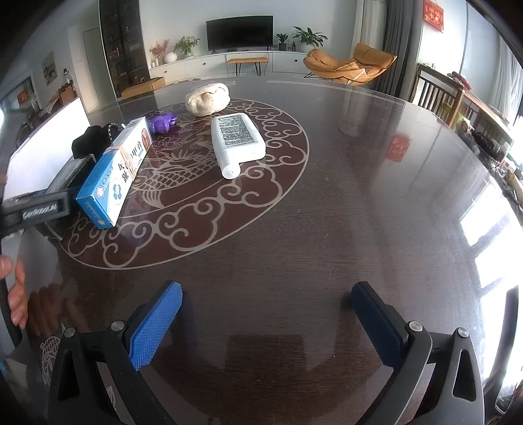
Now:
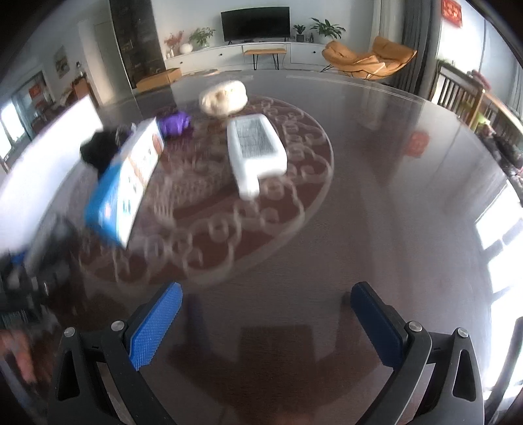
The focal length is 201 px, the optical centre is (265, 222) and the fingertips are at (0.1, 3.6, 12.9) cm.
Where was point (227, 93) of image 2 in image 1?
[212, 94]
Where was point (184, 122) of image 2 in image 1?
[170, 121]
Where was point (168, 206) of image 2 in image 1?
[156, 194]
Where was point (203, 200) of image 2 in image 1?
[189, 187]
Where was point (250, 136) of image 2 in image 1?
[232, 130]
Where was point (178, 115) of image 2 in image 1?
[165, 115]
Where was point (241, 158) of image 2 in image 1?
[224, 148]
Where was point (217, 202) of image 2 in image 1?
[202, 189]
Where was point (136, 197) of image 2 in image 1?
[125, 186]
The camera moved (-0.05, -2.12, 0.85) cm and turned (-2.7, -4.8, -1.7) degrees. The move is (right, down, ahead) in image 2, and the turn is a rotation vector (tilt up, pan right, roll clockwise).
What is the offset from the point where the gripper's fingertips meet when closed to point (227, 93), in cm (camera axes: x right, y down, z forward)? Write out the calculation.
Match in image 1: (212, 94)
Lens distortion: too large to triangulate
Estimated depth ≈ 19.0 cm
Right of the camera ≈ -4.2 cm
Down from the camera ≈ -14.6 cm
From the fingertips = (right, down, depth) - fingertips = (-4.2, -14.6, 19.0) - (0.1, 3.6, 12.9) = (-4.3, -18.2, 6.1) cm
Between the fingers? no
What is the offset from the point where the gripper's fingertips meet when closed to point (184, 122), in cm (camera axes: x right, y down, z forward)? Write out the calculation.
Match in image 1: (170, 121)
Lens distortion: too large to triangulate
Estimated depth ≈ 20.6 cm
Right of the camera ≈ -9.8 cm
Down from the camera ≈ -12.2 cm
From the fingertips = (right, down, depth) - fingertips = (-9.8, -12.2, 20.6) - (0.1, 3.6, 12.9) = (-9.9, -15.8, 7.7) cm
Between the fingers? no
